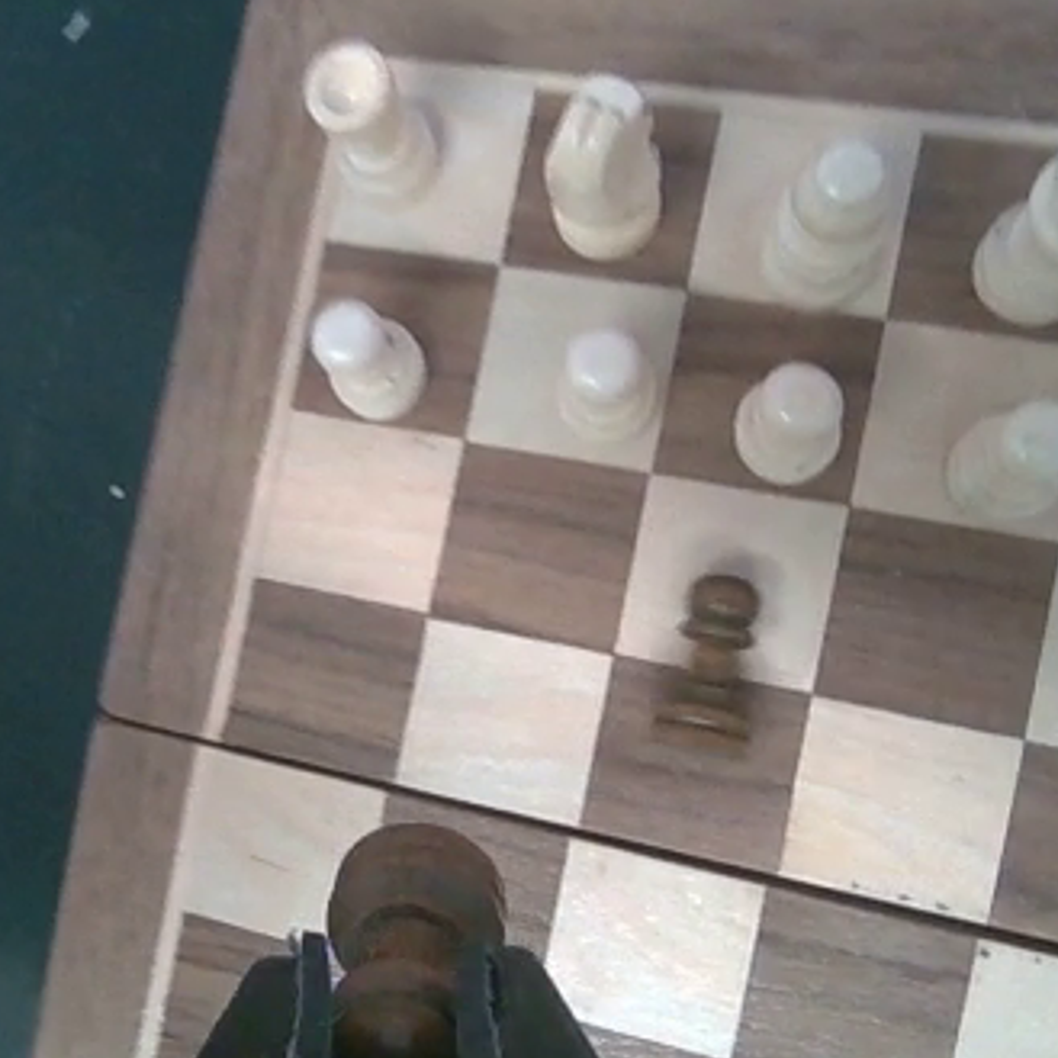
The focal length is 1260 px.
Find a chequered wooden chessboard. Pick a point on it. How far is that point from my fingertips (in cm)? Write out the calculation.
Where the fingertips would meet: at (390, 1020), depth ≈ 9.6 cm
Chequered wooden chessboard: at (1043, 731), depth ≈ 18.5 cm
Ahead = object depth − fingertip depth = 18.5 − 9.6 = 8.9 cm
Right of the fingertips ≈ 9.9 cm
Down from the fingertips ≈ -1.1 cm
Straight-line distance = √(ahead² + right² + down²) = √(8.9² + 9.9² + (-1.1)²) = 13.4 cm
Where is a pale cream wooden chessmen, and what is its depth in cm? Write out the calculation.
Pixel: (384, 136)
Edge pixels: (332, 143), (409, 102)
Size in pixels = √((409 − 332)² + (143 − 102)²) = 87 px
Physical size ≈ 1.3 cm
Distance = focal length × physical size ÷ size in pixels = 1260 × 1.3 ÷ 87 = 18.8 cm
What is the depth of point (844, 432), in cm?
19.4
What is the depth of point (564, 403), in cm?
19.9
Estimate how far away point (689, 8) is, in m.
0.204
